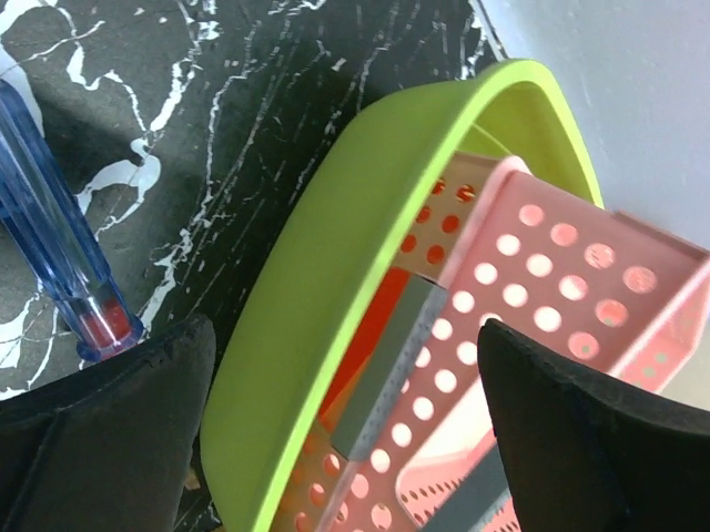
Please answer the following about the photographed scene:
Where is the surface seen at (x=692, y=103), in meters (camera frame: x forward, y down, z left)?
(0.320, -0.109, -0.226)

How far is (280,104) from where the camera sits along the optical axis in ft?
0.705

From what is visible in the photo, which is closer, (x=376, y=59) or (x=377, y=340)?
(x=377, y=340)

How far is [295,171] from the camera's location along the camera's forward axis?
234 mm

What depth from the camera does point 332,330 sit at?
0.555 ft

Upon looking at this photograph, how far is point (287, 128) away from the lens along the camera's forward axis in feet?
0.728

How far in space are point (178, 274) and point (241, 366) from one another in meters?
0.048

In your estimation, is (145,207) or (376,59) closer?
(145,207)

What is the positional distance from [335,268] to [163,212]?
73mm

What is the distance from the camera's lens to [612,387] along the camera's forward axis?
3.63 inches

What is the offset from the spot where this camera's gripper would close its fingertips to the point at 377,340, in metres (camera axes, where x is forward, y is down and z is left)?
(0.048, 0.012, -0.013)

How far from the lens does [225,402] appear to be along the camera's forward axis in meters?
0.209

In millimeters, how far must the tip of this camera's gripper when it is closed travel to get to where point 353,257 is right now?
36

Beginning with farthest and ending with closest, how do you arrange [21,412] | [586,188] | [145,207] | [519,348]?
[586,188] → [145,207] → [519,348] → [21,412]

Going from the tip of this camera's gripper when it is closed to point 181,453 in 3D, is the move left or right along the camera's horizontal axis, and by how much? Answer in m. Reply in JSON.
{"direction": "left", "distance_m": 0.041}

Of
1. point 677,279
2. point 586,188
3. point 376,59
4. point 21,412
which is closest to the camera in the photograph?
point 21,412

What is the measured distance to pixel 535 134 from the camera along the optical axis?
0.832ft

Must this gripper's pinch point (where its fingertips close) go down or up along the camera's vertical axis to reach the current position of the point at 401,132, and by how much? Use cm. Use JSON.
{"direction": "up", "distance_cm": 7.2}

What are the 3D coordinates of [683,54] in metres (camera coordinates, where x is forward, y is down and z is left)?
(0.283, -0.125, -0.195)

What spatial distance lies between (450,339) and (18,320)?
15.8 cm

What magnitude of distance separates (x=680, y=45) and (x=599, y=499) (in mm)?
301

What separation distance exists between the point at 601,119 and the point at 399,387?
12.19 inches

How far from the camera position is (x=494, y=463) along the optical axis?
6.46 inches

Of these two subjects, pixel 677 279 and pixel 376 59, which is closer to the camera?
pixel 677 279

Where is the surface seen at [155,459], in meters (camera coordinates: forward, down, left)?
(0.105, 0.043, 0.044)

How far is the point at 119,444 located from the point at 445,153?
138 millimetres

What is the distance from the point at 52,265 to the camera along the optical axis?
0.153m
